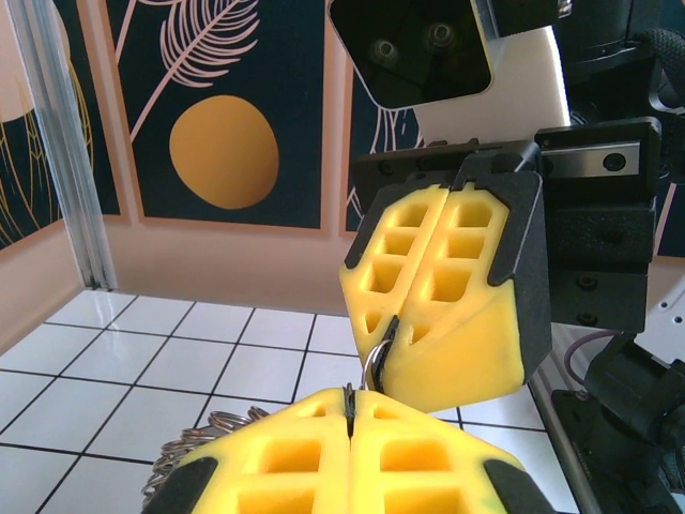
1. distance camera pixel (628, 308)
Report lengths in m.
It's 0.140 m away.
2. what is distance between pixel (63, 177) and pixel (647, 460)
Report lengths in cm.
My estimate is 85.4 cm.
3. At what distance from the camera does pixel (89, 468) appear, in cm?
Maybe 41.9 cm.
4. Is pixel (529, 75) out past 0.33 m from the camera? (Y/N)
N.
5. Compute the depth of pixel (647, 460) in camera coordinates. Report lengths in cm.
It's 40.1 cm away.
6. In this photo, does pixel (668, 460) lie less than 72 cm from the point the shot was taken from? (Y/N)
Y.
